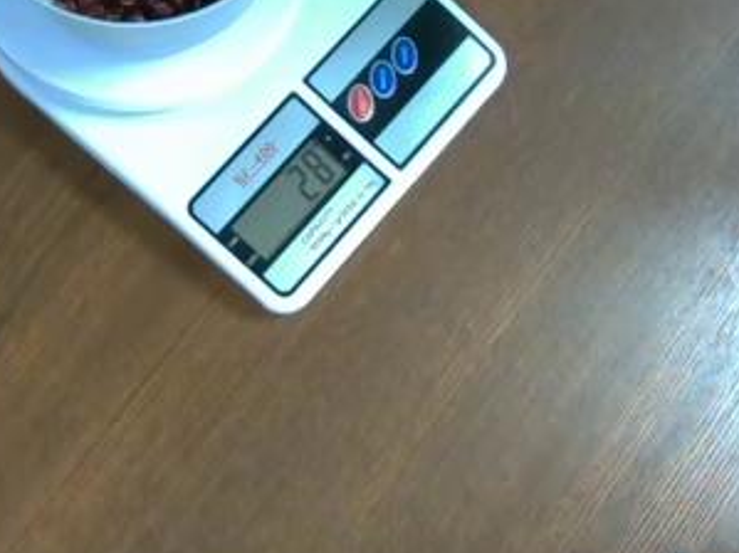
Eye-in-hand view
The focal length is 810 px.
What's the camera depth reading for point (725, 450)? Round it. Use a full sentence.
The camera sees point (725, 450) at a depth of 36 centimeters.
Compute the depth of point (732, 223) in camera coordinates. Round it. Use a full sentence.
Seen from the camera, point (732, 223) lies at a depth of 38 centimeters.
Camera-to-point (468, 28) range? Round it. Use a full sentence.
Point (468, 28) lies at roughly 36 centimeters from the camera.
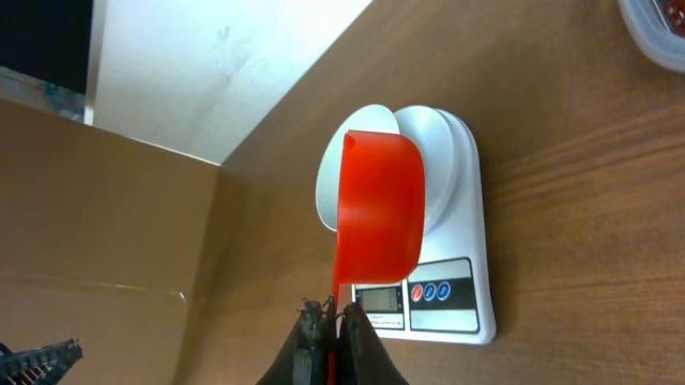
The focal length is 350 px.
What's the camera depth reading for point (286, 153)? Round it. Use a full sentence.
The camera sees point (286, 153) at a depth of 68 centimeters.
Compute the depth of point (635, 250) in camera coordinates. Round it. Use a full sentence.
Seen from the camera, point (635, 250) lies at a depth of 20 centimeters.
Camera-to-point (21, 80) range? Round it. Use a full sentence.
Point (21, 80) lies at roughly 89 centimeters from the camera.
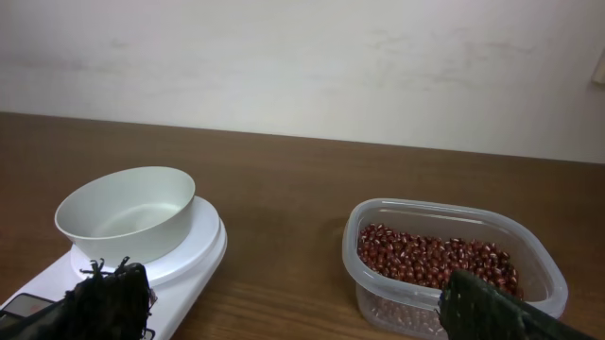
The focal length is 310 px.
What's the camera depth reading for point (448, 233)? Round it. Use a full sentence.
The camera sees point (448, 233) at a depth of 30 centimeters.
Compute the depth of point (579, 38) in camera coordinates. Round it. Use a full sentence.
Seen from the camera, point (579, 38) lies at a depth of 47 centimeters.
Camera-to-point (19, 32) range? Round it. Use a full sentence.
Point (19, 32) lies at roughly 67 centimeters from the camera.
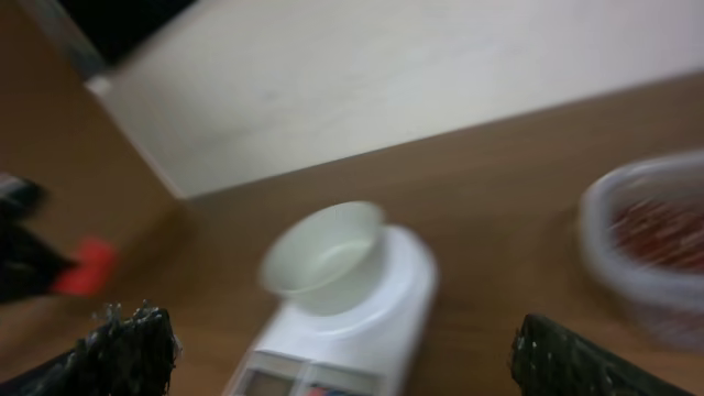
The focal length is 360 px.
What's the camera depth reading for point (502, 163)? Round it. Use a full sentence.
The camera sees point (502, 163) at a depth of 46 centimeters.
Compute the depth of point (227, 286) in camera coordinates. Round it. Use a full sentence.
Seen from the camera, point (227, 286) lies at a depth of 52 centimeters.
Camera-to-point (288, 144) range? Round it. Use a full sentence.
Point (288, 144) lies at roughly 79 centimeters from the camera.
